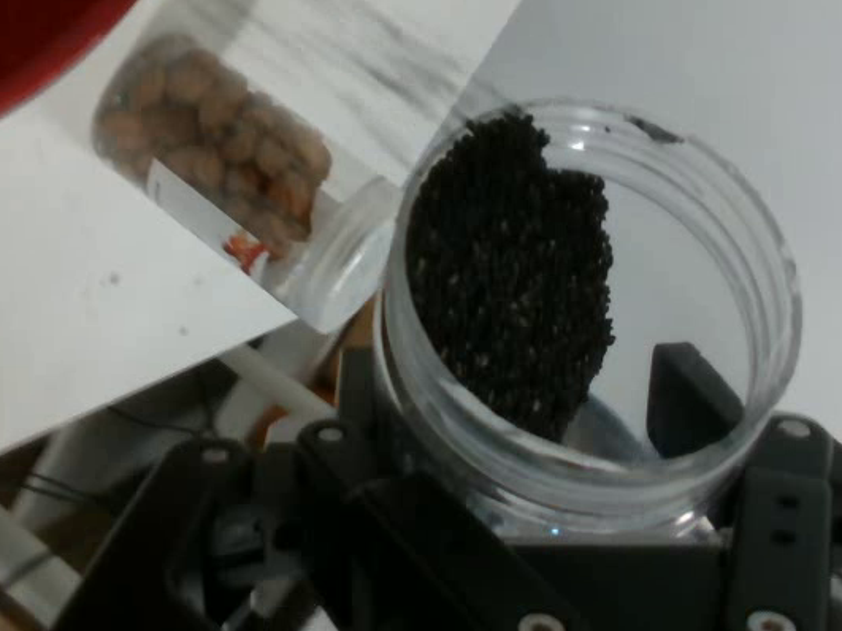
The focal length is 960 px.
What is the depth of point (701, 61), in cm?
93.6
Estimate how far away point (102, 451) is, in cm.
151.1
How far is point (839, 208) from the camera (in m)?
0.927
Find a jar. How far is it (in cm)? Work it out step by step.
Location: (218, 152)
Edges: (202, 239), (295, 116)
Size in pixels = √((295 - 202)² + (239 - 116)²) = 154 px
Physical size ≈ 6.0 cm
Depth = focal length × physical size / size in pixels = 960 × 6.0 / 154 = 37.4 cm
